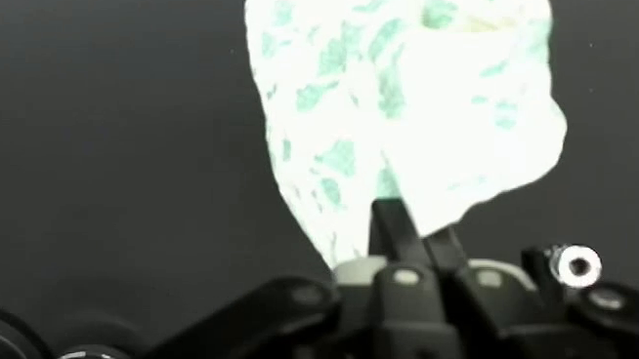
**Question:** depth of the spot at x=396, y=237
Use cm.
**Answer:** 14.8

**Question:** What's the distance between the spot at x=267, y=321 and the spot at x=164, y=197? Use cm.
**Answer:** 42.3

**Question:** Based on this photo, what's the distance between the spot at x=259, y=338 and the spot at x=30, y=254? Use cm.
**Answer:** 46.9

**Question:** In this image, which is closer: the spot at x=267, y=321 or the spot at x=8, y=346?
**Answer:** spot at x=267, y=321

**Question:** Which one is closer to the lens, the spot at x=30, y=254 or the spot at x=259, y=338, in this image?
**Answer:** spot at x=259, y=338

